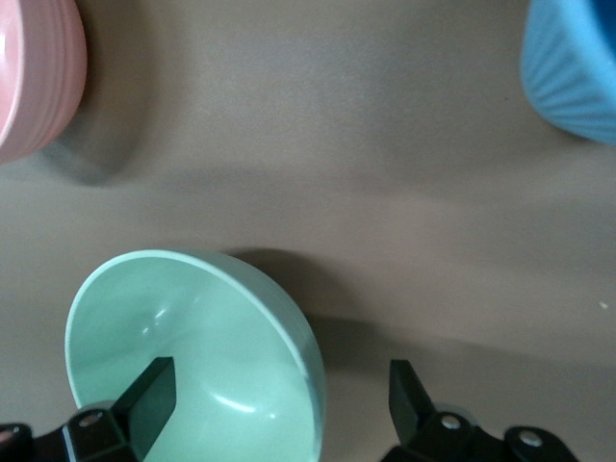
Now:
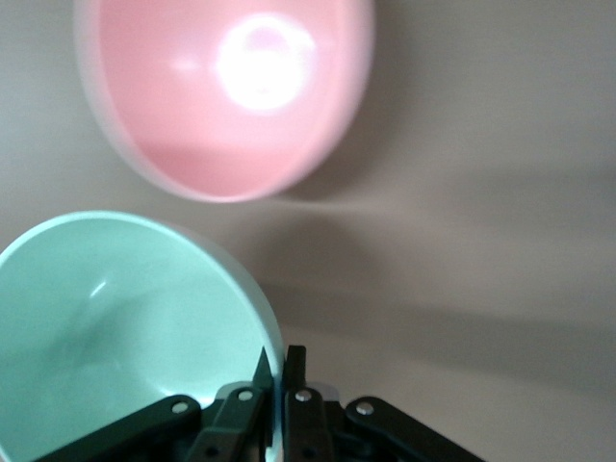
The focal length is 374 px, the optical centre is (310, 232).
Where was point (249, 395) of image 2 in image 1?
on the gripper
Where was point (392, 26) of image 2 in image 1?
[139, 19]
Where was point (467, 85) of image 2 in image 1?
[200, 74]
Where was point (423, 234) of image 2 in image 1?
[182, 216]
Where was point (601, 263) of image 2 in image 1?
[321, 243]
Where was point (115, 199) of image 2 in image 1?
out of view
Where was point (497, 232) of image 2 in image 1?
[238, 213]
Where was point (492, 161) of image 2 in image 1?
[226, 145]
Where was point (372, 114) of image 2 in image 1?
[132, 101]
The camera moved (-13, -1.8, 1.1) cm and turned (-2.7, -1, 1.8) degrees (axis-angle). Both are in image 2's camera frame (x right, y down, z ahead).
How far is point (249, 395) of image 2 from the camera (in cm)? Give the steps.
Same point in image 1: it moves with the camera, so can't triangulate
Estimated depth ~ 11.7 cm
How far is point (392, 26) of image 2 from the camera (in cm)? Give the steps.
Same point in image 1: (139, 19)
Lens distortion: small
Corrected for the turn = (139, 19) rotated by (2.7, 1, -1.8) degrees = (135, 2)
Parallax in x = 135 - 392 = -257 px
Pixels from centre = 135 - 310 = -175 px
Depth = (focal length * move right - pixels from centre * move ahead) / parallax = (374 * (-13) - (-175) * 1.1) / (-257) = (-4862 - (-192.5)) / (-257) = -4669.5 / (-257) = 18.2 cm
